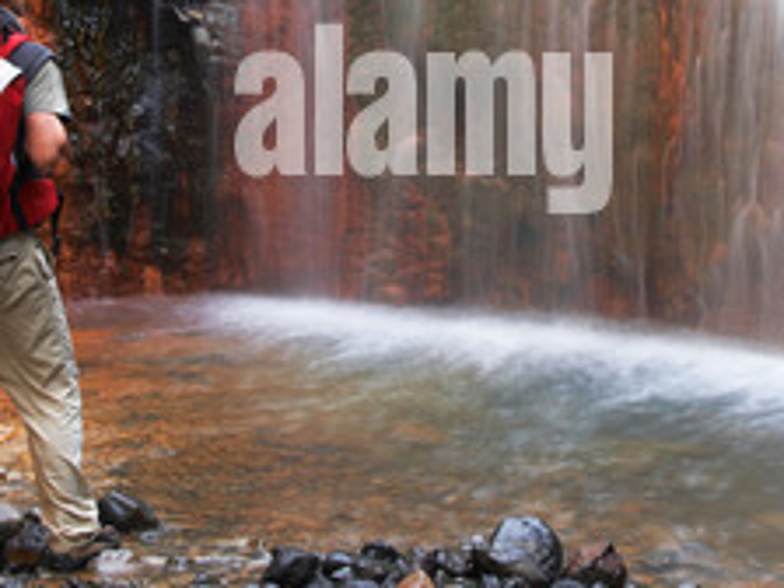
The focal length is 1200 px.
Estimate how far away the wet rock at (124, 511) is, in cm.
402.3
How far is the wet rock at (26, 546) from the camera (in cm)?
361.5
